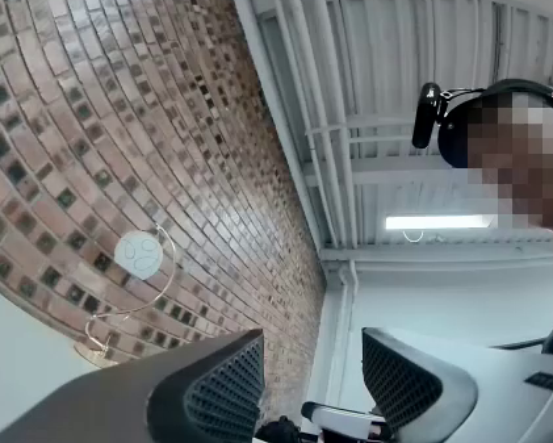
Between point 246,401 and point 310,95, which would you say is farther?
point 310,95

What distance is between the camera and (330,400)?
1.894m

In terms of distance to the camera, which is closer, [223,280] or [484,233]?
[223,280]

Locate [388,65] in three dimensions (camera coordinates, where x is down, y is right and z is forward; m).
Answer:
(-1.392, 0.900, 1.299)

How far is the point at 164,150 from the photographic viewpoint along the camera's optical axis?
70.0cm

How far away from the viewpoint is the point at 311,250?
96.92 inches

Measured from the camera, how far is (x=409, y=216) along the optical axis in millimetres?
1778

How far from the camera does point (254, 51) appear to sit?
115.6cm

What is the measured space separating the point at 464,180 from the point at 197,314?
2.535 metres

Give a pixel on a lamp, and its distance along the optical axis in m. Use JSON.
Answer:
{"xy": [141, 255], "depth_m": 0.472}

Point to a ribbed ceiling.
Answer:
[452,26]

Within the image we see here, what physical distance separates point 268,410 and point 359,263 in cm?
231.6

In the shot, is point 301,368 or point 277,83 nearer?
point 277,83

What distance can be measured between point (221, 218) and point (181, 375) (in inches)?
38.55

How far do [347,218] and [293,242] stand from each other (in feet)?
2.986

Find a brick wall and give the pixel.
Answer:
(97, 93)

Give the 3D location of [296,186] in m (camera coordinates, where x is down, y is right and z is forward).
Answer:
(-0.354, 0.189, 1.952)

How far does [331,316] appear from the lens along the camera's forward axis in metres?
2.827

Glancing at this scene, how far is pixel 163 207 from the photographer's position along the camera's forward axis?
706 mm

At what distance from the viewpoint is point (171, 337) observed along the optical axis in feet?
2.244
